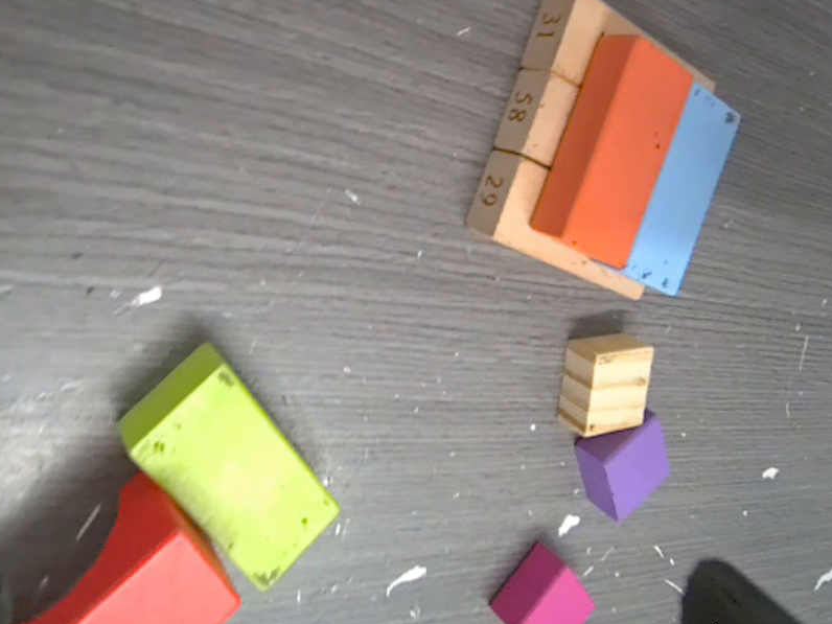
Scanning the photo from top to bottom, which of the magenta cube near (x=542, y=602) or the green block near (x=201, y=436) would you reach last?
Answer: the magenta cube
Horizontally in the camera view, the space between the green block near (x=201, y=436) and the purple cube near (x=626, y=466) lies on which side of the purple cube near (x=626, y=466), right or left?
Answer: left
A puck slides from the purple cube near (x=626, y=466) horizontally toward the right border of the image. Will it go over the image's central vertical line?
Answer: no
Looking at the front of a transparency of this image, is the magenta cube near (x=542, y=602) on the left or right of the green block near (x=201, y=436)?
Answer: right
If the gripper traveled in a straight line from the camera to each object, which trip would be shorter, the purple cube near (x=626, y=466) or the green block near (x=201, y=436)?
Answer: the green block
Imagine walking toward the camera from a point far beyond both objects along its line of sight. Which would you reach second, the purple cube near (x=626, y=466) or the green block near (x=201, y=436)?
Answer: the green block
